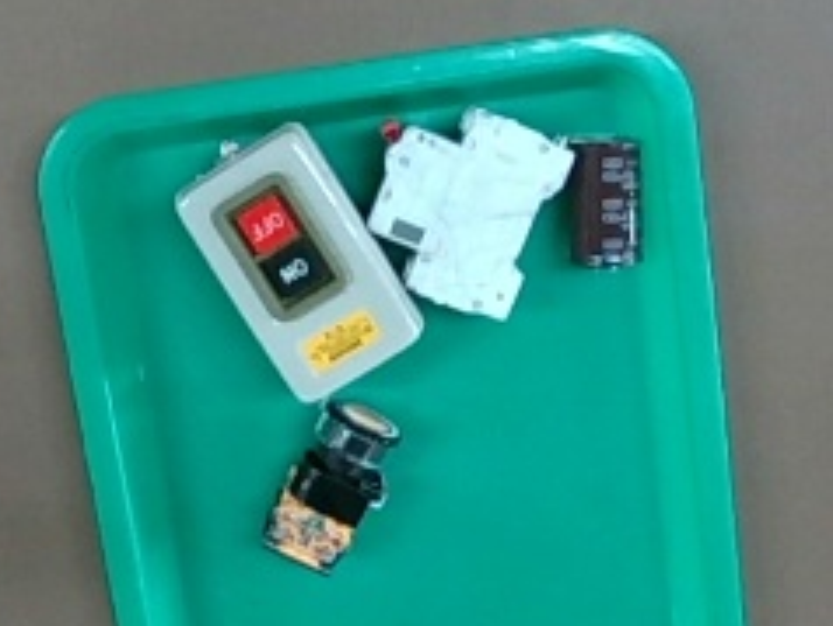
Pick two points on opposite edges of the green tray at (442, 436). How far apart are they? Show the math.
Real span ~ 26.8 cm
Endpoints: (91, 486), (722, 398)
Span in the image = sqrt((722 - 91)**2 + (486 - 398)**2) = 637 px
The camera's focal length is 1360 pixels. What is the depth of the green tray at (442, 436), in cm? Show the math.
Depth = focal length * real span / span in the image = 1360 * 26.8 / 637 = 57.2 cm
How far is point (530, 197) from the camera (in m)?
0.542
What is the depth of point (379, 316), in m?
0.533
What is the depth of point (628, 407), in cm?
58.8
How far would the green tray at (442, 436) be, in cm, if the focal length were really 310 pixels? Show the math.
Depth = focal length * real span / span in the image = 310 * 26.8 / 637 = 13.0 cm
